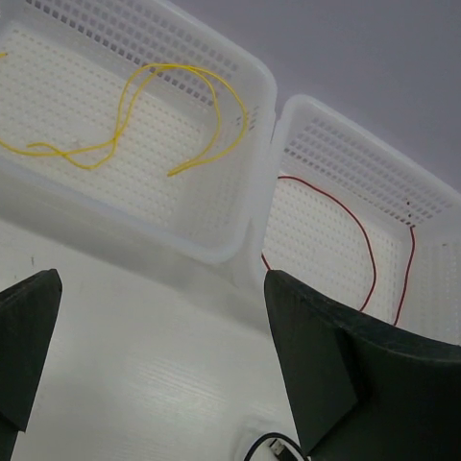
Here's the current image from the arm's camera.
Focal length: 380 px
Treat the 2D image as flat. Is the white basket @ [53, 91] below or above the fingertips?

above

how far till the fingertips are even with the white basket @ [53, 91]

31.8 cm

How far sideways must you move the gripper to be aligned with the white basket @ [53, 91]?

13.5 cm left

